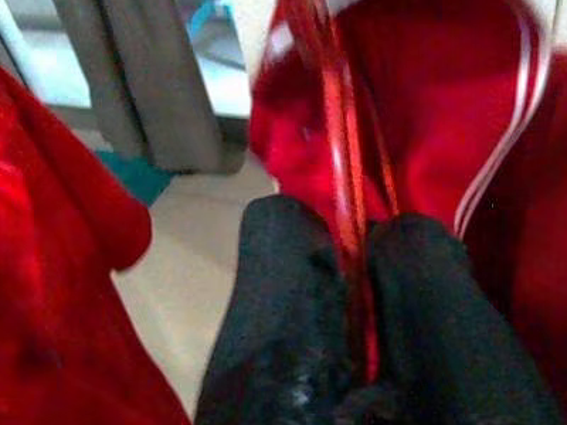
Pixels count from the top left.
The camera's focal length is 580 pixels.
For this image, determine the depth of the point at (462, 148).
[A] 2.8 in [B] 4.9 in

[B]

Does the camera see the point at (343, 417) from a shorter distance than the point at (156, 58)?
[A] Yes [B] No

[A]

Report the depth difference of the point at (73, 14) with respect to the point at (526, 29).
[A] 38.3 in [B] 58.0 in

[A]

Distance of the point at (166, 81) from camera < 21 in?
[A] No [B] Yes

[A]

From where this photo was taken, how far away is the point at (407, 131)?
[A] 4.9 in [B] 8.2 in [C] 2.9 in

[A]

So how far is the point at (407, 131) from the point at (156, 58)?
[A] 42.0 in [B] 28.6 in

[A]

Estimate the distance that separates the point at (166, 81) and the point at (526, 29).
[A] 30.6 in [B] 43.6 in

[B]

